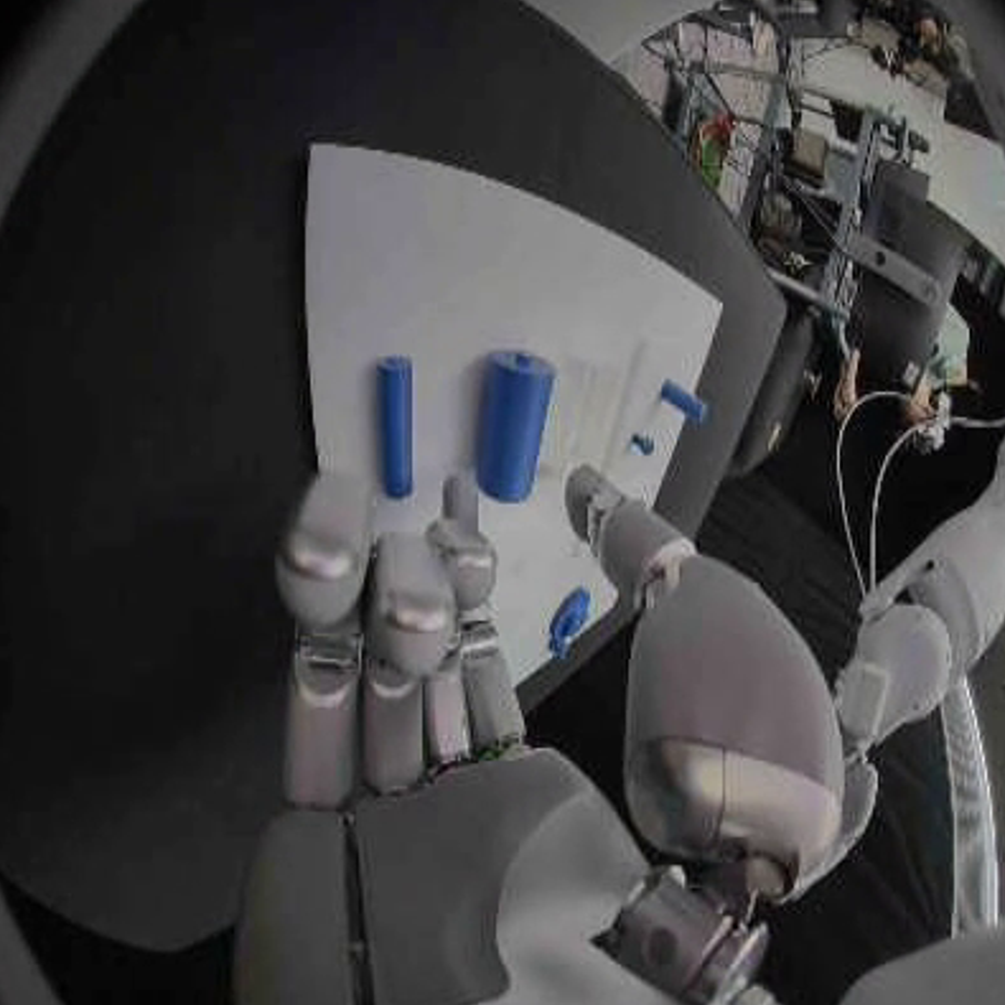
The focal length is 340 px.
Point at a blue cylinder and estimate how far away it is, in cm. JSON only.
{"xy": [515, 398], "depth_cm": 15.5}
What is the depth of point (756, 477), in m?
2.087
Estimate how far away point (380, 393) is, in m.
0.128
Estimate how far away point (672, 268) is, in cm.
21.7
